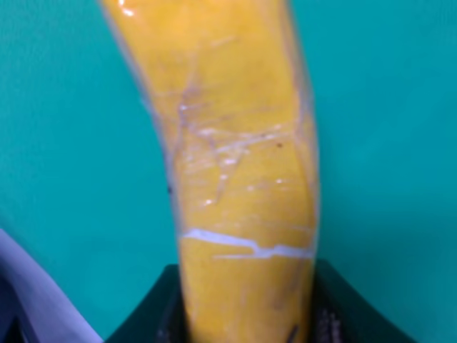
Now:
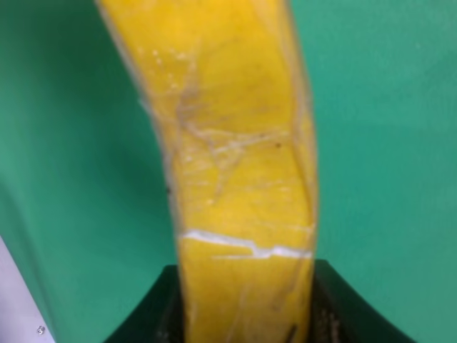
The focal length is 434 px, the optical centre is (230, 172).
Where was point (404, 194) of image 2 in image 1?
[399, 57]
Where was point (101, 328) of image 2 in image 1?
[107, 290]
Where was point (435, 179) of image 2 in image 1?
[436, 25]
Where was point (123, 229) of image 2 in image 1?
[88, 189]
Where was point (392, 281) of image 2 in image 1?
[410, 169]
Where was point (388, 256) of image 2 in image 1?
[397, 141]
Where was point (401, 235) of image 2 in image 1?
[408, 110]
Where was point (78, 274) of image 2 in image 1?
[63, 244]
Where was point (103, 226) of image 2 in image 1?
[66, 191]
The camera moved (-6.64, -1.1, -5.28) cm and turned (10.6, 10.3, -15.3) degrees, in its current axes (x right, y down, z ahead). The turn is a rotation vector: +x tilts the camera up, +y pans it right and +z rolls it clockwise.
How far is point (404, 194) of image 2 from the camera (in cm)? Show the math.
Same point in image 1: (399, 57)
Lens distortion: small
With the camera's turn undone = (399, 57) rotated by (-10.6, -10.3, 15.3) degrees = (324, 178)
Disparity in x = 324 − 404 = -80 px
Pixels from centre = 324 − 230 = 94 px
Depth = (focal length × move right − pixels from centre × move ahead) ÷ disparity = (434 × (-6.64) − 94 × (-5.28)) ÷ (-80) = (-2881.76 − (-496.32)) ÷ (-80) = -2385.44 ÷ (-80) = 29.8 cm
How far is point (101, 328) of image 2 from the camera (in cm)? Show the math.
Same point in image 1: (107, 290)
Lens distortion: small
With the camera's turn undone = (107, 290) rotated by (-10.6, -10.3, 15.3) degrees = (-38, 340)
Disparity in x = -38 − 101 = -139 px
Pixels from centre = -38 − 230 = -268 px
Depth = (focal length × move right − pixels from centre × move ahead) ÷ disparity = (434 × (-6.64) − (-268) × (-5.28)) ÷ (-139) = (-2881.76 − 1415.04) ÷ (-139) = -4296.8 ÷ (-139) = 30.9 cm
